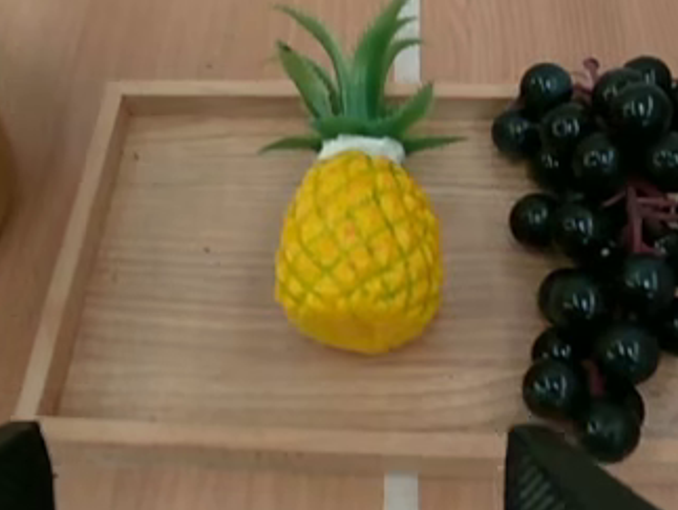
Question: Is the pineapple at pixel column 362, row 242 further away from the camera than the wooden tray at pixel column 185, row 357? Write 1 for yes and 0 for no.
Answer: 0

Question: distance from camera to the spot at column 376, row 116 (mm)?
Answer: About 297 millimeters.

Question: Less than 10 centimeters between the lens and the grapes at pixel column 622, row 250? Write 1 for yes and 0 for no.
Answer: 0

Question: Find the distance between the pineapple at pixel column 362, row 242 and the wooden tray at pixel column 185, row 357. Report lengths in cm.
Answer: About 9.1 centimeters.

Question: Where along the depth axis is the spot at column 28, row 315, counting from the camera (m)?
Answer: About 0.330 meters.

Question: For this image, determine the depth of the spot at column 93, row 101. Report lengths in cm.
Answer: About 38.4 centimeters.

